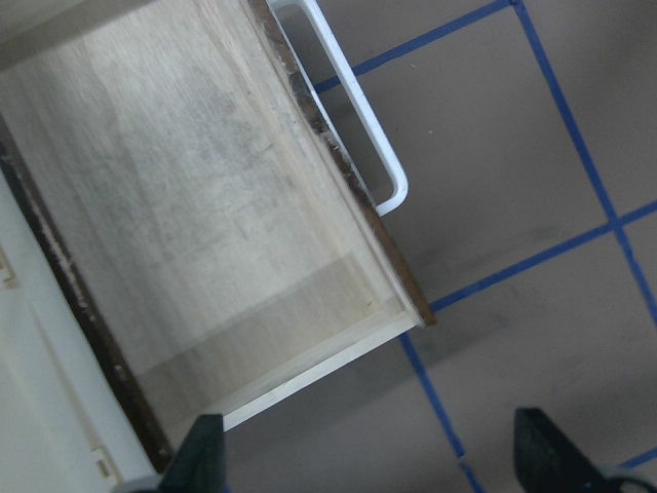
Question: Point (432, 422) closer than 32 centimetres to the lens? (yes/no)
Answer: No.

Question: Camera-to-point (61, 312) range (cm)? A rough figure will do.
Answer: 26 centimetres.

Question: Which of these two is further from the camera: point (474, 460), point (51, 466)?
Answer: Point (474, 460).

Question: Kindly provide the distance between point (524, 26) and point (61, 312). I need it in cm. A rough figure will do.
Answer: 46 centimetres.

Question: Along the viewing direction, how far away is point (3, 31) (cm)? A rough figure will do.
Answer: 33 centimetres.

Question: I want to know how far point (326, 202) is from the camera. I need it in cm. A rough figure will do.
Answer: 34 centimetres.

Question: Determine whether point (524, 26) is positioned at a distance of less than 30 centimetres from the camera. (yes/no)
Answer: No.

Question: Now find how far point (474, 460) is from point (3, 31). I need it in cm. A rough figure will do.
Answer: 55 centimetres.

